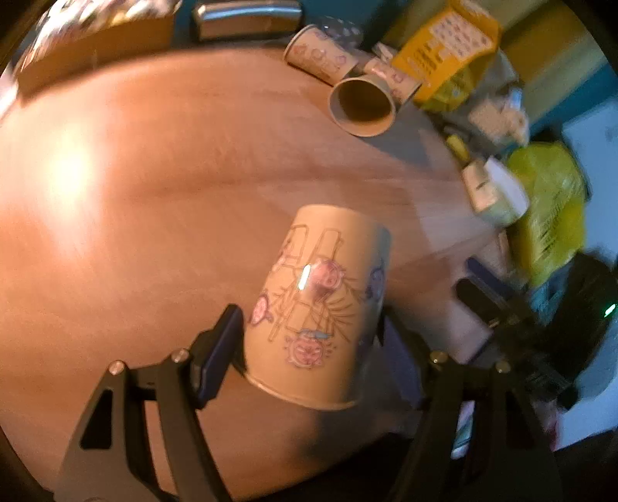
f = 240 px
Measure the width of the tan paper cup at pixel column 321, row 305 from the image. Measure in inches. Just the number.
2.2
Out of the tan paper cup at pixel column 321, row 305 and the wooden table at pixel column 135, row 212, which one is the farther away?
wooden table
